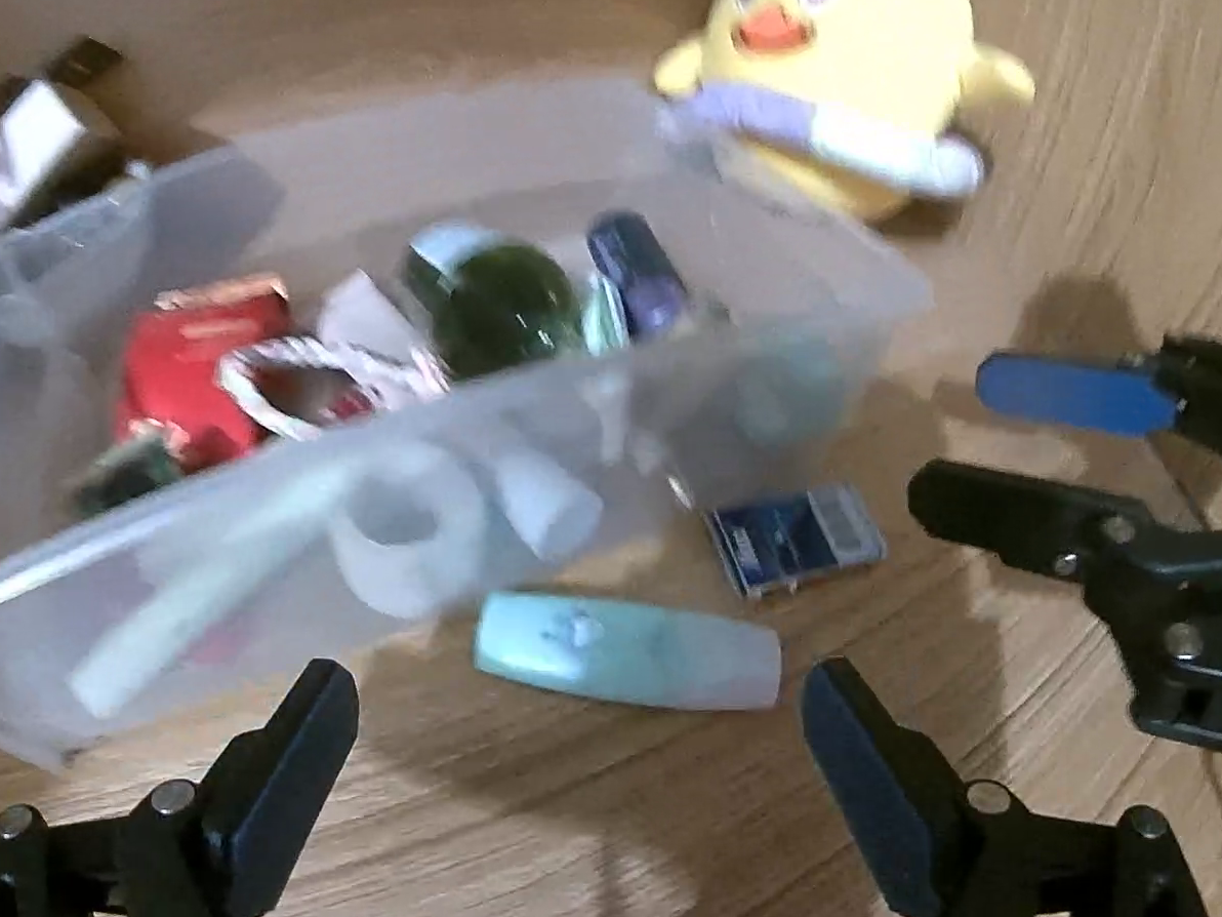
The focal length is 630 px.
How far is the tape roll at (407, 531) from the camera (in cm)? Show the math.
Real size ≈ 3.3 cm
Edges: (340, 569), (484, 497)
Size in pixels = sqrt((484 - 340)^2 + (569 - 497)^2) = 161 px
Depth = focal length * real size / size in pixels = 630 * 3.3 / 161 = 12.9 cm
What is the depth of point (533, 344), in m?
0.17
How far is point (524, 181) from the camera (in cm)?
23.4
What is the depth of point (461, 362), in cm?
16.8
